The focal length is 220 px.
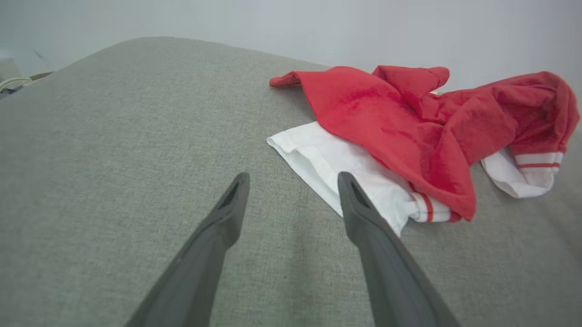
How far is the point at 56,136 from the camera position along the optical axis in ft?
0.544

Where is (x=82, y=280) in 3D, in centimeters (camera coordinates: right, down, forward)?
(-10.8, 6.5, 11.1)

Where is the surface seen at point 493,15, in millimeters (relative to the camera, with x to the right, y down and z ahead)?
(458, -316, 465)

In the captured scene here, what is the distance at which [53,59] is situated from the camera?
1.905ft

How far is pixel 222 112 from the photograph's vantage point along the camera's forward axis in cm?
21.0

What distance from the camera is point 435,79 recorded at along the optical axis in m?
0.237

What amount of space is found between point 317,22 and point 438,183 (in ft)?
1.553

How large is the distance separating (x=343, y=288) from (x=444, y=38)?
613 millimetres

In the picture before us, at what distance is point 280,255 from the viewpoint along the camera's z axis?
13.4 centimetres

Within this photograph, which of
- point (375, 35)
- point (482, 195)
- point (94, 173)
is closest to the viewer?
point (94, 173)

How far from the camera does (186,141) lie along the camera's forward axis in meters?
0.178

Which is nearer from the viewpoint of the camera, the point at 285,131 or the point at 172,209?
the point at 172,209

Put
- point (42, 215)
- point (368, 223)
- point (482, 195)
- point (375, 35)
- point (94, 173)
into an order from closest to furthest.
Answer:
point (368, 223) < point (42, 215) < point (94, 173) < point (482, 195) < point (375, 35)

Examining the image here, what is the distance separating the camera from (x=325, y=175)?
170mm

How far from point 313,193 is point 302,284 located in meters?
0.060

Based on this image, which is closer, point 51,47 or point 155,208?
point 155,208

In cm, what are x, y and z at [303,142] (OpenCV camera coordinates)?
(1.2, -1.2, 19.3)

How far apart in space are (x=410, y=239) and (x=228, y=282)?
122 millimetres

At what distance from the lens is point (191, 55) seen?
0.995ft

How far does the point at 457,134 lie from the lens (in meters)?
0.180

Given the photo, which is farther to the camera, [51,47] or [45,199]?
[51,47]

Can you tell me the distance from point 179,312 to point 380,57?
61.5cm

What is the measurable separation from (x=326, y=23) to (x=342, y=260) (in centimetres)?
51.8
